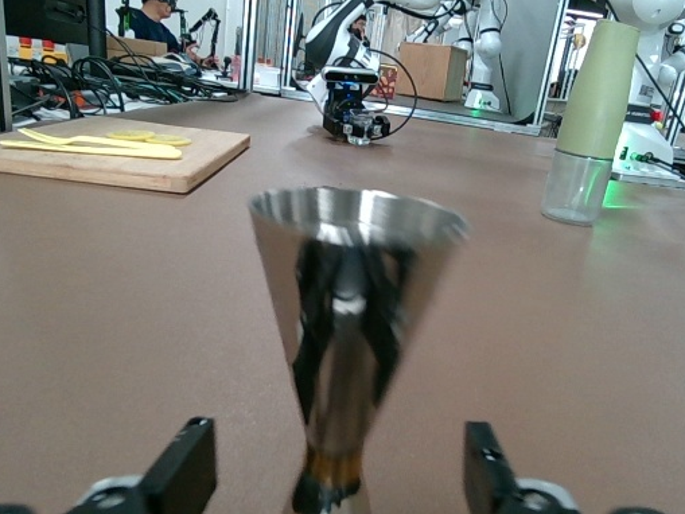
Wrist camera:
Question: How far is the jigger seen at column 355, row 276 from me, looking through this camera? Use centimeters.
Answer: Looking through the camera, the jigger seen at column 355, row 276 is about 11.4 cm away.

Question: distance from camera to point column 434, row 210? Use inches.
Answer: The camera is separated from point column 434, row 210 by 7.6 in.

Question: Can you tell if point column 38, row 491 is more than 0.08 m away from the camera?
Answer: Yes.

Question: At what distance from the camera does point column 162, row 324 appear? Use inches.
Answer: Point column 162, row 324 sits 11.3 in from the camera.

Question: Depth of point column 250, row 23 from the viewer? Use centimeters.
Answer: Along the camera's viewing axis, point column 250, row 23 is 175.9 cm out.

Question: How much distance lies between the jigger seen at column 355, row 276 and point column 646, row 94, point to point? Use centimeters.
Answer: The actual distance between the jigger seen at column 355, row 276 and point column 646, row 94 is close to 115.1 cm.

